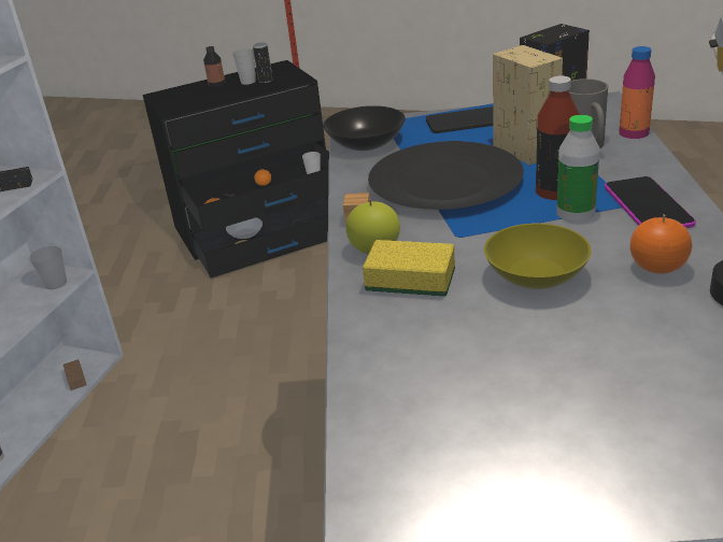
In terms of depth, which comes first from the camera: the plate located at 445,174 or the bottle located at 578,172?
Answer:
The bottle.
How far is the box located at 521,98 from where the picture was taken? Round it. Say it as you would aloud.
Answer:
One hundred thirty-two centimetres.
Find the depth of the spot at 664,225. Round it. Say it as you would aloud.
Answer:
One hundred three centimetres.
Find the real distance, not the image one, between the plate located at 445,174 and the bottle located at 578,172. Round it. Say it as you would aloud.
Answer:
Twenty-six centimetres.
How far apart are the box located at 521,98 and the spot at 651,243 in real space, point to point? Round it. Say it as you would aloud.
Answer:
Forty centimetres.
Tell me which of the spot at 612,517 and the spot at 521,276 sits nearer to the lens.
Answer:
The spot at 612,517.
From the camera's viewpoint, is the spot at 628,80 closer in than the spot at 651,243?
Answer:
No.
